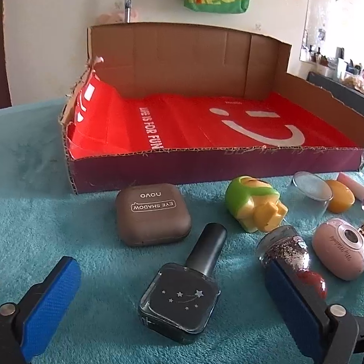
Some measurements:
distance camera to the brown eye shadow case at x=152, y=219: 5.8 inches
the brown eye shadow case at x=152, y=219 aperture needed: 1.9 inches
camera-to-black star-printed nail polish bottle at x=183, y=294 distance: 4.2 inches
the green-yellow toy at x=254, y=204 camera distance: 5.9 inches
